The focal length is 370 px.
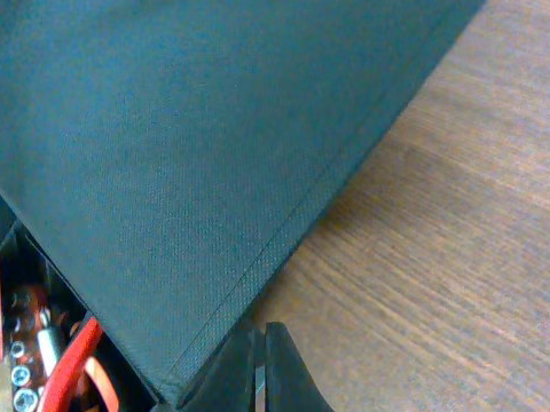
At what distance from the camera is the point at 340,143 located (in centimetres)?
10.6

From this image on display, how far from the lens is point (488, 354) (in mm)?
182

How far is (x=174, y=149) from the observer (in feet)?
0.381

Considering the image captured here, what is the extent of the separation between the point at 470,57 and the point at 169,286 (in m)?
0.233

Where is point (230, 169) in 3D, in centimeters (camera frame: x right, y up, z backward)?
(-1.3, 1.1, -10.9)

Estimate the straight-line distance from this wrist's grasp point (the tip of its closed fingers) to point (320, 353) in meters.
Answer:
0.115

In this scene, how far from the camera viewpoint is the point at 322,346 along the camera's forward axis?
0.199 metres

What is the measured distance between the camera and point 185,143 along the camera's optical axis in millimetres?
116

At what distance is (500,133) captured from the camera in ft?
0.710

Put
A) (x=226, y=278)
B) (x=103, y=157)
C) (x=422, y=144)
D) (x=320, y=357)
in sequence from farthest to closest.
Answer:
(x=422, y=144)
(x=320, y=357)
(x=103, y=157)
(x=226, y=278)

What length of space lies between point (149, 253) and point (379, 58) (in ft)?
0.290

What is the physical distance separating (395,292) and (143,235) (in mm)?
142

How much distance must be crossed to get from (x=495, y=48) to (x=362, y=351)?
0.201m

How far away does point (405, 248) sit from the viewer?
0.676 ft

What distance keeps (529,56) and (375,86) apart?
0.181 metres

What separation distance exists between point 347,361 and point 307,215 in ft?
0.406

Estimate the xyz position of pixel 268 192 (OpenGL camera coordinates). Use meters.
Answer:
(-0.002, 0.004, -0.105)

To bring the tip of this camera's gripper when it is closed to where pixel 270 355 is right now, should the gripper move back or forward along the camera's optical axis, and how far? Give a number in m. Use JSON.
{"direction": "back", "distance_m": 0.022}

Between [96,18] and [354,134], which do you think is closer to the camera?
[354,134]

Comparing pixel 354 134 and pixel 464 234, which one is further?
pixel 464 234

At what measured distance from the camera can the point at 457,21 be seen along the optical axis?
0.110 metres

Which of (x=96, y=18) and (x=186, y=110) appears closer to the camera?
(x=186, y=110)

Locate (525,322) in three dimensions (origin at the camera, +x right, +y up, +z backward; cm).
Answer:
(12.1, -5.6, -18.3)

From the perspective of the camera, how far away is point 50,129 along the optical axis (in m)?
0.133

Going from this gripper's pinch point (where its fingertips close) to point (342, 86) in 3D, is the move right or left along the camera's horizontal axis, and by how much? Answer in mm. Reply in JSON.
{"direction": "right", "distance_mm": 24}

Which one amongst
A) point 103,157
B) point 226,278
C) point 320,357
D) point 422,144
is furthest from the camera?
point 422,144

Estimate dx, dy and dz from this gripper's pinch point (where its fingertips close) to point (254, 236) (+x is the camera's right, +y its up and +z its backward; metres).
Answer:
(-0.001, 0.026, -0.007)
